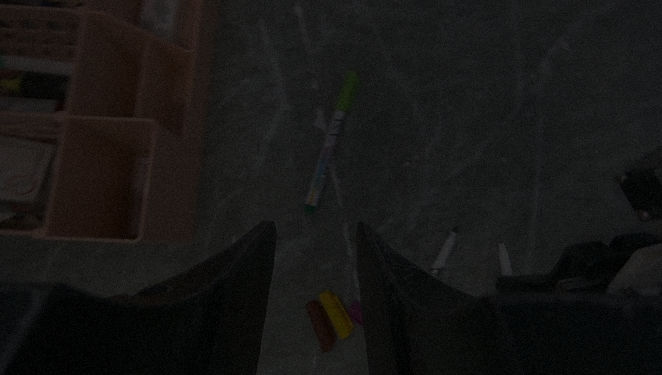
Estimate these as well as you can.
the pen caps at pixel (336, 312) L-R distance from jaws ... Right: 11 mm.
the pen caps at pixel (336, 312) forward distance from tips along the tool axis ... 19 mm.
